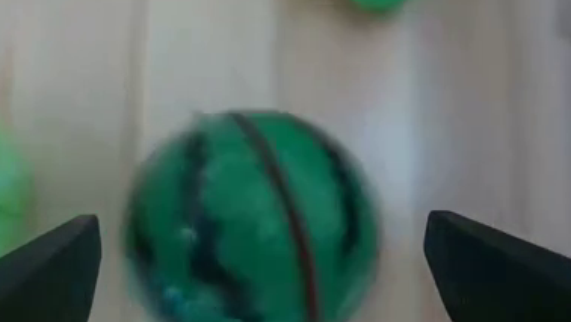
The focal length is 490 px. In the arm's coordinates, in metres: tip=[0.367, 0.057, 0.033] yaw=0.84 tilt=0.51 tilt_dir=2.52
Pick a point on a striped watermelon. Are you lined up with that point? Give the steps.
Striped watermelon: at (251, 221)
Going straight down, the gripper lands at: (265, 230)
Gap right in the image ≈ -0.003 m
Gap up in the image ≈ 0.002 m
Image right, in the arm's axes = (cos(yaw), sin(yaw)) = (cos(0.84), sin(0.84)) = (0.667, 0.745)
Image up, in the arm's axes = (-sin(yaw), cos(yaw)) = (-0.745, 0.667)
Move = gap right · image right + gap up · image up = -0.003 · (0.667, 0.745) + 0.002 · (-0.745, 0.667) = (-0.003, -0.001) m
New position = tip + move = (0.367, 0.057) + (-0.003, -0.001) = (0.364, 0.056) m
Length of the move = √((-0.003)² + (-0.001)²) = 0.003 m
Lined up (within 0.02 m)? 0.003 < 0.02, so yes
